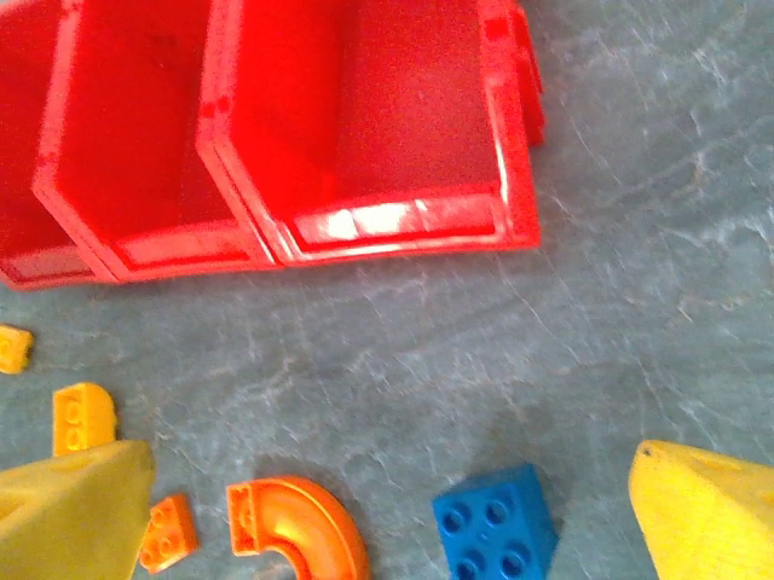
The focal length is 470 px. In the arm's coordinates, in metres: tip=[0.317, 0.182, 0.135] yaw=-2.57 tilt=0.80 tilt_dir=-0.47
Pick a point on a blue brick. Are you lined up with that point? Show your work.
Blue brick: pixel (492, 518)
Spot straight below the gripper: (525, 422)
Error right in the picture ≈ -0.004 m
Error up in the picture ≈ -0.028 m
Picture right, in the arm's axes = (cos(yaw), sin(yaw)) = (cos(-2.57), sin(-2.57)) = (-0.841, -0.541)
Picture up, in the arm's axes = (-sin(yaw), cos(yaw)) = (0.541, -0.841)
Move = error right · picture right + error up · picture up = -0.004 · (-0.841, -0.541) + (-0.028) · (0.541, -0.841) = (-0.012, 0.026) m
New position = tip + move = (0.317, 0.182) + (-0.012, 0.026) = (0.305, 0.208) m
Length of the move = √((-0.012)² + 0.026²) = 0.029 m
Lined up (within 0.02 m)? 0.029 ≥ 0.02, so no
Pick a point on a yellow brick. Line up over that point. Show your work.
Yellow brick: pixel (85, 413)
Spot straight below the gripper: (525, 422)
Error right in the picture ≈ -0.261 m
Error up in the picture ≈ -0.001 m
Picture right, in the arm's axes = (cos(yaw), sin(yaw)) = (cos(-2.57), sin(-2.57)) = (-0.841, -0.541)
Picture up, in the arm's axes = (-sin(yaw), cos(yaw)) = (0.541, -0.841)
Move = error right · picture right + error up · picture up = -0.261 · (-0.841, -0.541) + (-0.001) · (0.541, -0.841) = (0.219, 0.142) m
New position = tip + move = (0.317, 0.182) + (0.219, 0.142) = (0.536, 0.324) m
Length of the move = √(0.219² + 0.142²) = 0.261 m
Lined up to begin with (within 0.02 m)? 0.261 ≥ 0.02, so no
